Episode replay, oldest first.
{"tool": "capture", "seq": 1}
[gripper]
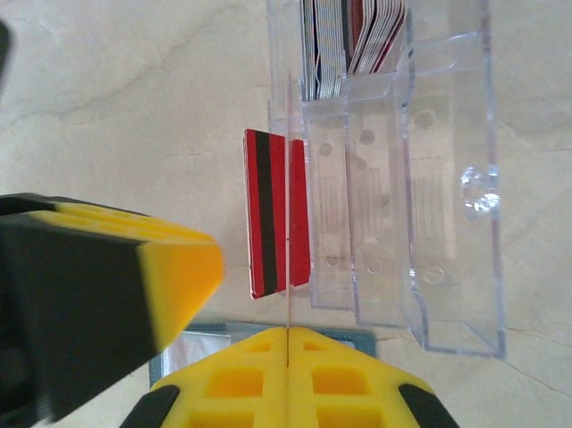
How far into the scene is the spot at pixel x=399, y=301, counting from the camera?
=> 206 millimeters
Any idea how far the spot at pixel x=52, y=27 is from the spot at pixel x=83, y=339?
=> 308 millimeters
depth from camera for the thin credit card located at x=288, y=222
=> 189 millimeters
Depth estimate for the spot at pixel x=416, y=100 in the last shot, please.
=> 201 millimeters
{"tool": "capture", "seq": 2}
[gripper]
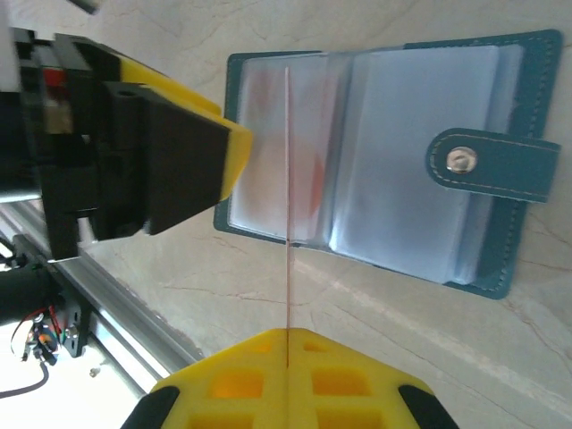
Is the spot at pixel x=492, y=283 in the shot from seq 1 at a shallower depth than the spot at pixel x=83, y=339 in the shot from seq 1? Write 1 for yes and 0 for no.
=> 0
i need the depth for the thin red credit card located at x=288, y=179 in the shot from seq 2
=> 188 millimeters
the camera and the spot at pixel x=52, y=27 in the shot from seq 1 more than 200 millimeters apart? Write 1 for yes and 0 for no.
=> 1
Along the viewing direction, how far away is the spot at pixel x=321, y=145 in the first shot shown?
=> 220 millimeters
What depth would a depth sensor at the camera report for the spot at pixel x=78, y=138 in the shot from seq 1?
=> 287 millimeters
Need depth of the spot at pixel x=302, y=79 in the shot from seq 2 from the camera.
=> 180 millimeters
